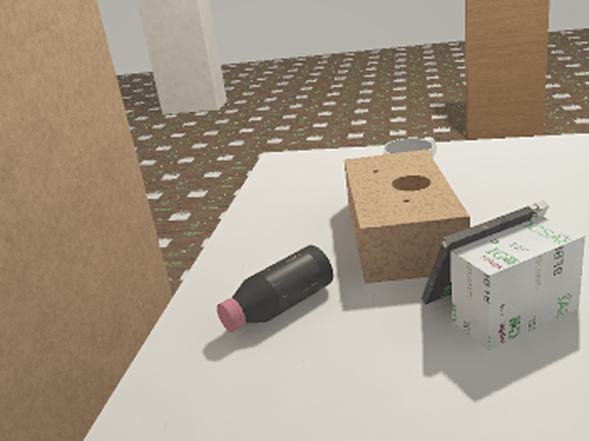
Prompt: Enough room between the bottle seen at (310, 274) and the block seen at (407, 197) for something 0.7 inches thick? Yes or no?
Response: Yes.

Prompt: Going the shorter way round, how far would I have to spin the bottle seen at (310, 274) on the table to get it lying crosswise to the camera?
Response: ~40 deg.

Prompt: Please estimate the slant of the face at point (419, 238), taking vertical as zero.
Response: ~0 deg.

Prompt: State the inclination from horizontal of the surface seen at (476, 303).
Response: ~90 deg.

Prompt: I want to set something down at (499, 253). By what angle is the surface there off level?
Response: ~0 deg.

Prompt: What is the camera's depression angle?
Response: ~27 deg.

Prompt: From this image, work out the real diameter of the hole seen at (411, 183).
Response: ~1.8 inches.

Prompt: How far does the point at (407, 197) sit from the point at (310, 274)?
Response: ~5.8 inches.

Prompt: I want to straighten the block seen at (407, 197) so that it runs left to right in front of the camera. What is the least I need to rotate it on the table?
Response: ~90 deg.

